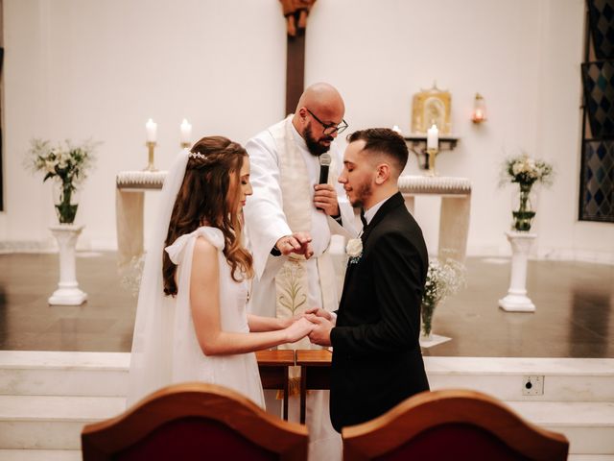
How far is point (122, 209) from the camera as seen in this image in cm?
541

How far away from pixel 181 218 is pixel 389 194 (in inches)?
29.3

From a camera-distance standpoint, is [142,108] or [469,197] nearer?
[469,197]

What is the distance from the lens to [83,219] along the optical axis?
8.73 meters

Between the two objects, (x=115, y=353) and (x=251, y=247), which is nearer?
(x=251, y=247)

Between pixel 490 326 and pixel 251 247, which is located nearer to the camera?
pixel 251 247

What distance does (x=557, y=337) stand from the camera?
184 inches

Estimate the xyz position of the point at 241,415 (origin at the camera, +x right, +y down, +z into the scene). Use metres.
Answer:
(-0.13, 0.37, 1.20)

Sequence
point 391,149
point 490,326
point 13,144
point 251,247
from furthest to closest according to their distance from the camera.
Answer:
point 13,144 → point 490,326 → point 251,247 → point 391,149

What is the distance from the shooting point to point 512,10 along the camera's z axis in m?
8.76

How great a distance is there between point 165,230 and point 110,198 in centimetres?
698

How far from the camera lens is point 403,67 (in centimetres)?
876

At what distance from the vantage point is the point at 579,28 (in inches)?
343

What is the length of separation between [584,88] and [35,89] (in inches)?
307

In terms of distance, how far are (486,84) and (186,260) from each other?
25.6 ft

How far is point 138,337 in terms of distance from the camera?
222 cm

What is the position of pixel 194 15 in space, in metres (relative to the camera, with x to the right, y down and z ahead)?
(-1.62, -3.08, 8.60)

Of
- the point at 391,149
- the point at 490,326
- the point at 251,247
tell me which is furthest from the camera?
the point at 490,326

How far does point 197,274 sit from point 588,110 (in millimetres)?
8184

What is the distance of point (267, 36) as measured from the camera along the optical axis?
868 centimetres

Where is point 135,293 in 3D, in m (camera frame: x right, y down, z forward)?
(-1.44, 0.53, 5.04)

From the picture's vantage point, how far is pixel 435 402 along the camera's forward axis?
121 cm

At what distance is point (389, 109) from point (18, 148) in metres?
5.31
